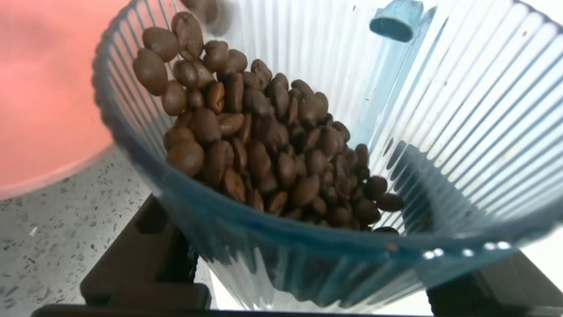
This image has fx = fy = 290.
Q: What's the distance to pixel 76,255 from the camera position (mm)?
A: 159 millimetres
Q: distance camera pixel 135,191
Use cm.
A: 19.8 centimetres
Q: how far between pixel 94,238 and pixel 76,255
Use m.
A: 0.013 metres
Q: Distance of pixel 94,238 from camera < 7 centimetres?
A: nope
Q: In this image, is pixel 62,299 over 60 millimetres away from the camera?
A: yep
